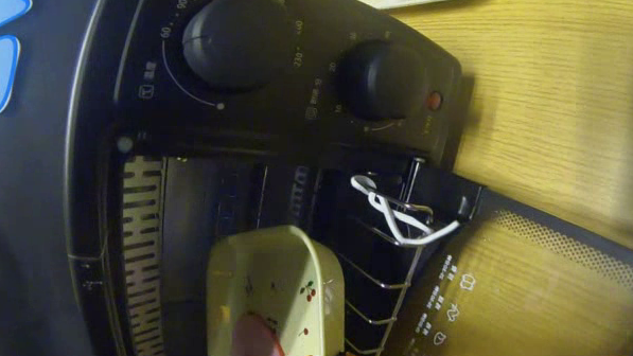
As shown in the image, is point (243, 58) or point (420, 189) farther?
point (420, 189)

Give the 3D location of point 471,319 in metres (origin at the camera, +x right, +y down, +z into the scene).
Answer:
(0.089, 0.090, 0.164)

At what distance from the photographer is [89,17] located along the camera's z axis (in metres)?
0.072

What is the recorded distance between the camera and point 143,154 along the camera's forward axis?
0.098 m

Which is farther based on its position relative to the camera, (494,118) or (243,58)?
(494,118)

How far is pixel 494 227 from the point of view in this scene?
0.533 ft

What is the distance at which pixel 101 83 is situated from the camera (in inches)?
3.15

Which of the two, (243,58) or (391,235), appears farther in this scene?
(391,235)

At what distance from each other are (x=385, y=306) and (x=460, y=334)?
2.52 inches

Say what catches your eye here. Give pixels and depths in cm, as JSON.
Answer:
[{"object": "cream dish", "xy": [279, 284], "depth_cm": 16.2}, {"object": "black electric oven", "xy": [142, 147], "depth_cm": 9.6}]

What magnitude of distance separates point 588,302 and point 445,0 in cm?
22.3

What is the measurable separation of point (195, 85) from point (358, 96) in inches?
2.45

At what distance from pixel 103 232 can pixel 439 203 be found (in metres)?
0.141

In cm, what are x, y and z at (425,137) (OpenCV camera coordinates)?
(5.6, -2.5, 16.9)

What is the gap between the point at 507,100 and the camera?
6.36 inches

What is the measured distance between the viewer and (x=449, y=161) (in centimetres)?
19.3

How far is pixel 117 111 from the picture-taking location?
86mm

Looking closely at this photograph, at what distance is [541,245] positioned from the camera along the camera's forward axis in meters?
0.139
